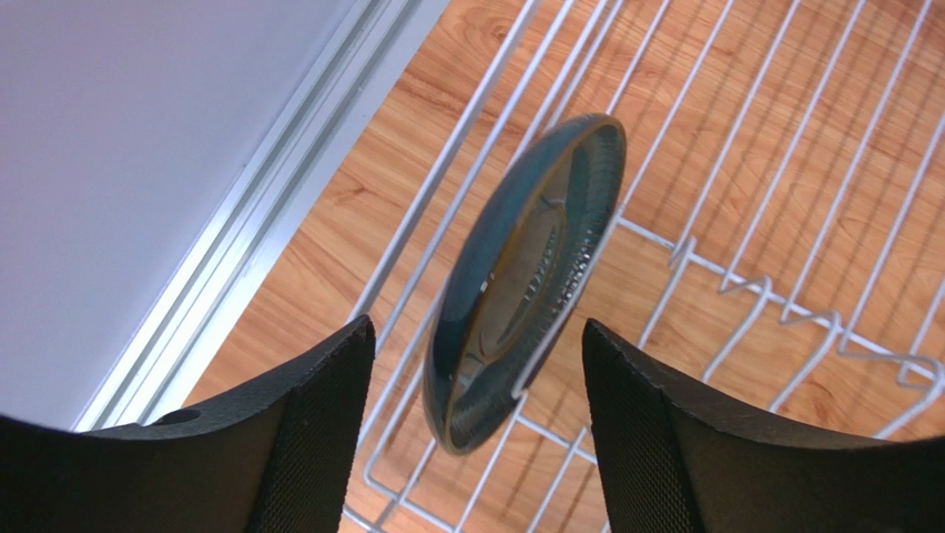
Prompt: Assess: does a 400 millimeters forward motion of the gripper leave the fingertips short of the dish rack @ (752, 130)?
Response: No

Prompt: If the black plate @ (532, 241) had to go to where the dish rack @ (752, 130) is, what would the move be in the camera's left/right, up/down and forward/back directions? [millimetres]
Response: Right: 132 millimeters / up: 67 millimeters / forward: 80 millimeters

